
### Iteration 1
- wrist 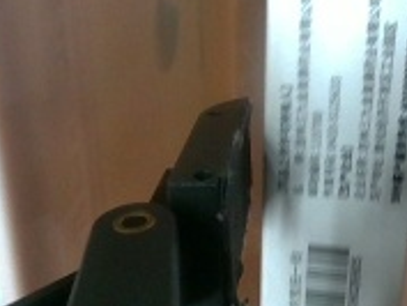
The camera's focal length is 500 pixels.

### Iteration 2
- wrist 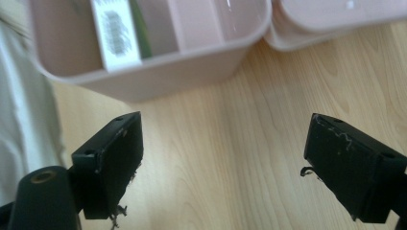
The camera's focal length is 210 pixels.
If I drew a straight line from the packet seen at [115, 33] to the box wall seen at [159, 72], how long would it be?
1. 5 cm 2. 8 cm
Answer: 1
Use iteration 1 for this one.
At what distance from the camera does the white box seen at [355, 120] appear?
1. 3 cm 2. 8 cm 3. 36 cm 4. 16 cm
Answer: 2
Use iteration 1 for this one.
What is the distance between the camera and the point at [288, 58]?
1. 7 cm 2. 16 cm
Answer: 1
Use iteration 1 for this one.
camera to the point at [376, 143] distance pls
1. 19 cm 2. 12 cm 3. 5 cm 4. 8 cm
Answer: 4
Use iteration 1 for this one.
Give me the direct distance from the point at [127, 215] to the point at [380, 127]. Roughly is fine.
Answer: 4 cm.
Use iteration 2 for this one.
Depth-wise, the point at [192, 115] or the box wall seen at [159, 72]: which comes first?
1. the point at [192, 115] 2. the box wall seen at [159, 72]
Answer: 2
